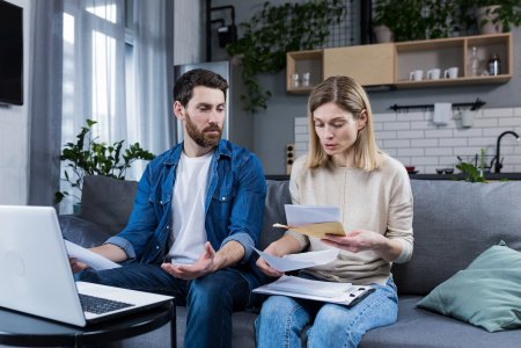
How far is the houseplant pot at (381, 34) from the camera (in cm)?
449.6
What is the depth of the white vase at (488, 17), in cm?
423.0
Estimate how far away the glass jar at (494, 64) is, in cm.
423.6
